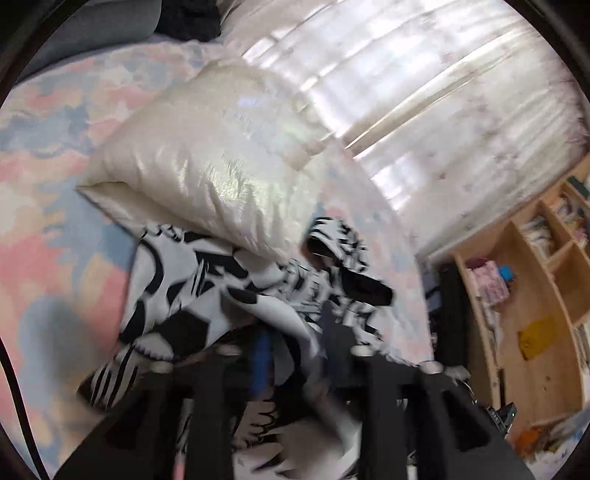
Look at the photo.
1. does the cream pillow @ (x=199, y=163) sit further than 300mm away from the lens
No
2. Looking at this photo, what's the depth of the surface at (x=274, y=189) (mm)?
Looking through the camera, the surface at (x=274, y=189) is about 203mm away.
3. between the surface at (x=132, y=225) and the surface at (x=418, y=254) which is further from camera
Of the two, the surface at (x=132, y=225) and the surface at (x=418, y=254), the farther is the surface at (x=418, y=254).
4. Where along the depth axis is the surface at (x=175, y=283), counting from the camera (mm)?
The distance from the camera to the surface at (x=175, y=283) comes out to 192mm.
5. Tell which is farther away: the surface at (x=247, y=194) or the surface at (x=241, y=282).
Of the surface at (x=247, y=194) and the surface at (x=241, y=282), the more distant from the viewpoint is the surface at (x=241, y=282).
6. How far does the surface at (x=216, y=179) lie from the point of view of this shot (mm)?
The estimated depth of the surface at (x=216, y=179) from the camera is 178mm.
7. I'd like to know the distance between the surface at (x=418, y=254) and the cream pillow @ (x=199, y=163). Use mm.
The vector from the surface at (x=418, y=254) to the cream pillow @ (x=199, y=163) has a length of 1307mm.
